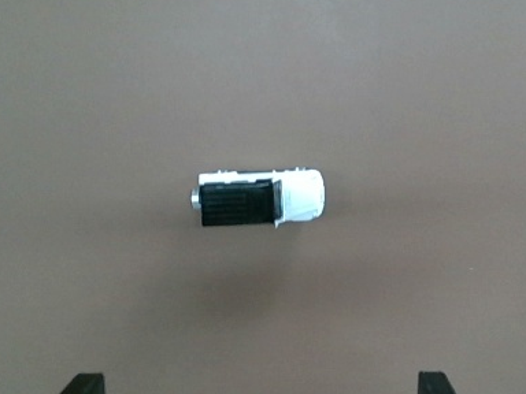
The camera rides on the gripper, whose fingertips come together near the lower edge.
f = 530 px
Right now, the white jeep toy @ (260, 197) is 344 millimeters from the gripper tips.
